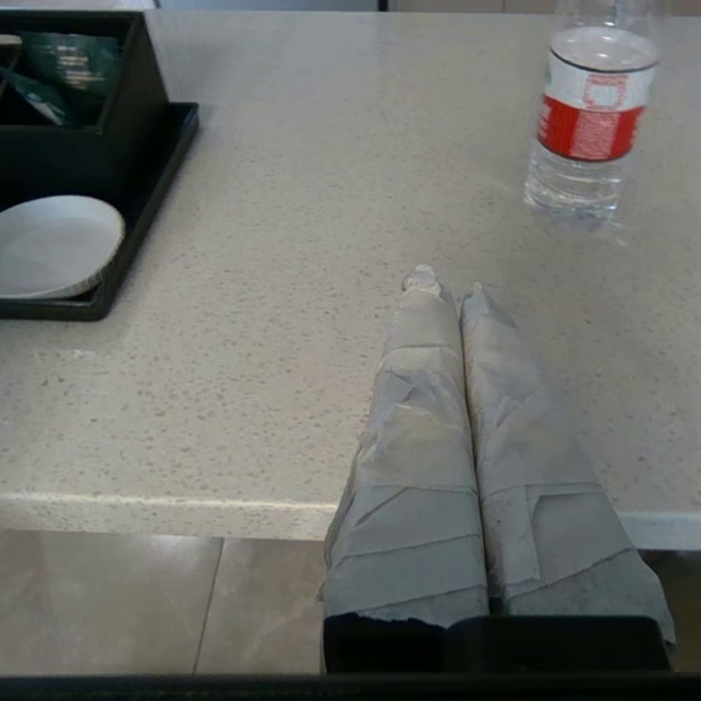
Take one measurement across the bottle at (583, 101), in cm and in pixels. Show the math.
Real size ≈ 6.3 cm
Edges: (543, 95), (642, 112)
Apparent size = √((642 − 543)² + (112 − 95)²) = 100 px
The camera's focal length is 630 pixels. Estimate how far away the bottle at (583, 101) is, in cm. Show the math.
Distance from the camera = focal length × real size ÷ apparent size = 630 × 6.3 ÷ 100 = 39.7 cm
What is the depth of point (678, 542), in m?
0.321
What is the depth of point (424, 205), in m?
0.460
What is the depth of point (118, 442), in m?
0.333
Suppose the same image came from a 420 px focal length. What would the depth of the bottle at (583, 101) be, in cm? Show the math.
Distance from the camera = focal length × real size ÷ apparent size = 420 × 6.3 ÷ 100 = 26.5 cm
